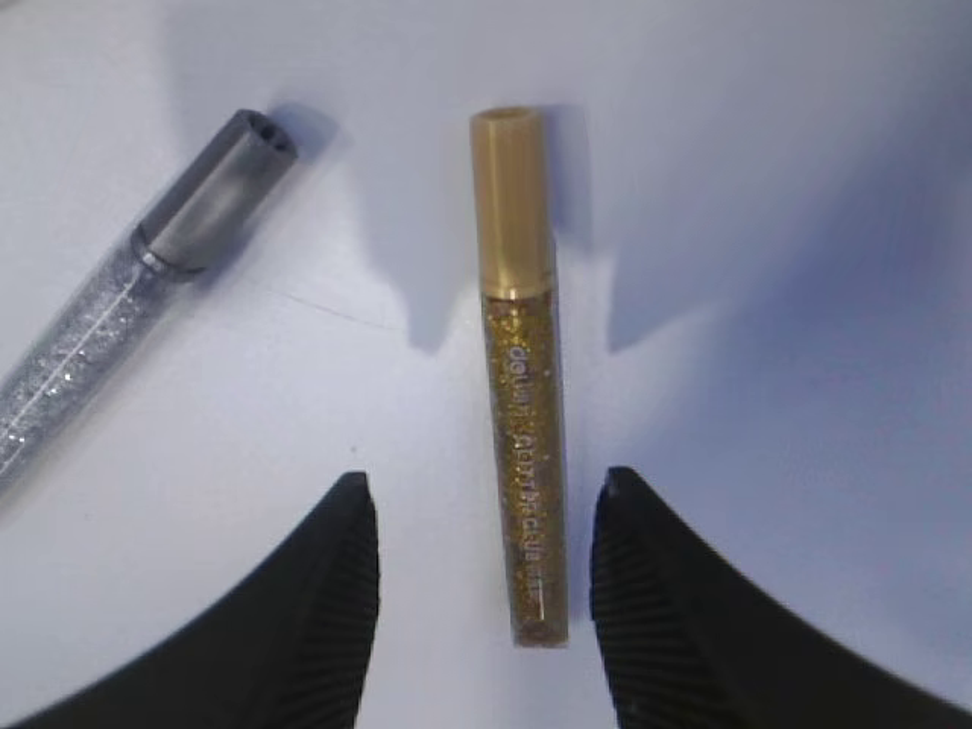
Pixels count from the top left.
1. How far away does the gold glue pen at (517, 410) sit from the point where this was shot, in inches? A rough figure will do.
About 6 in.
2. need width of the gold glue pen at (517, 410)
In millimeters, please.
About 15 mm, judging by the image.
